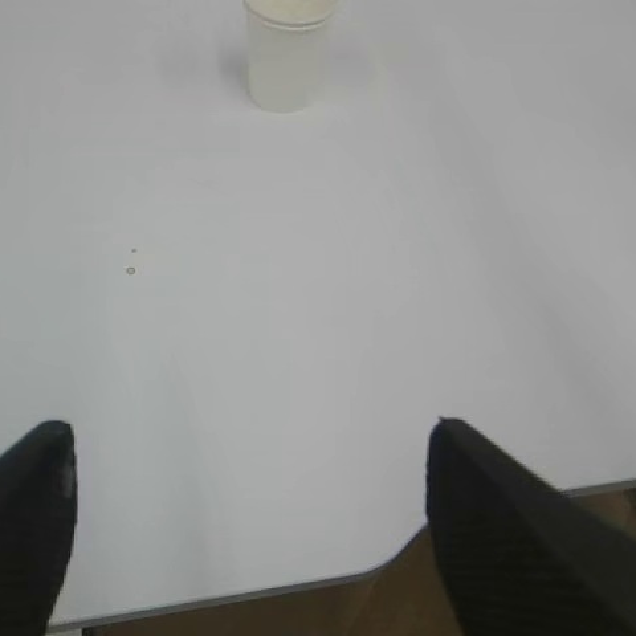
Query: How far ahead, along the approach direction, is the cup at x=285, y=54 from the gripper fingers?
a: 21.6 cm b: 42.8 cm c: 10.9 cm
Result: b
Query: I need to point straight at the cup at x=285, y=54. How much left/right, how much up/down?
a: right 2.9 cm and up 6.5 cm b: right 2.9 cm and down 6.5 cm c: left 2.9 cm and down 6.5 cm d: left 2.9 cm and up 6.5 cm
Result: a
